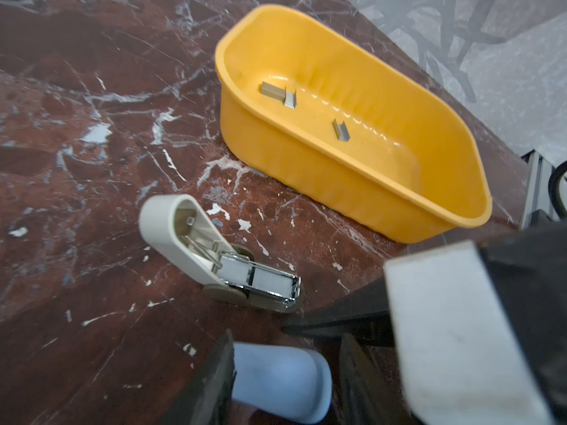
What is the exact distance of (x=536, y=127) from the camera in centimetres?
46.4

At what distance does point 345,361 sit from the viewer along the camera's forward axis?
3.23 inches

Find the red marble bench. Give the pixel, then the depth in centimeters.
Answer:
[39,184], 14.9 centimeters

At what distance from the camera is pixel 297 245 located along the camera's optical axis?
0.191 m

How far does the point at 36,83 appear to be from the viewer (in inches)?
7.06

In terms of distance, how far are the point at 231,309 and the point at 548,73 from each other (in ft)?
2.128

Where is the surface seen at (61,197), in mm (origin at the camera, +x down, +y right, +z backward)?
(-9, -139, -150)

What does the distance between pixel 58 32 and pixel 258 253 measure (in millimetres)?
251

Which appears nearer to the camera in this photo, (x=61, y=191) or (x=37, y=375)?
(x=37, y=375)

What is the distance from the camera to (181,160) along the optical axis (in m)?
0.191

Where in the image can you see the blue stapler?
(278, 379)

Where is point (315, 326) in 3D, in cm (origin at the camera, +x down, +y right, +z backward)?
(6.2, 1.8, -13.8)

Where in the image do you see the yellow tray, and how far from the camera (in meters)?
[315,172], 0.180 meters

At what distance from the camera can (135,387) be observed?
4.79 inches

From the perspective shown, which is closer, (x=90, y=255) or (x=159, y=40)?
(x=90, y=255)

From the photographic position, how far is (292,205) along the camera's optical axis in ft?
0.682

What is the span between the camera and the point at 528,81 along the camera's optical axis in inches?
17.45

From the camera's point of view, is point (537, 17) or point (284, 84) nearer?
point (284, 84)

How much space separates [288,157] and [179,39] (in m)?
0.200

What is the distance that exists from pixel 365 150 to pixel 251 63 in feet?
0.495
